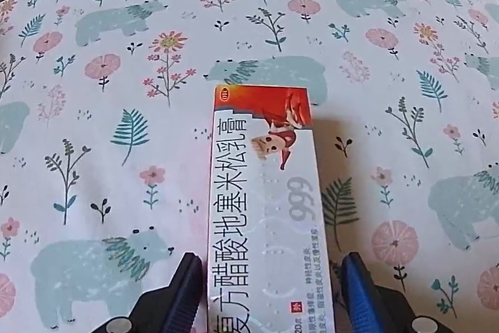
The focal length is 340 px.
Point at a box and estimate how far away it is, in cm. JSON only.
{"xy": [272, 327], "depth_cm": 9.7}
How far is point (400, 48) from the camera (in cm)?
20.8
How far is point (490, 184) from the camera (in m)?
0.163
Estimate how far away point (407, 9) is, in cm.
23.5
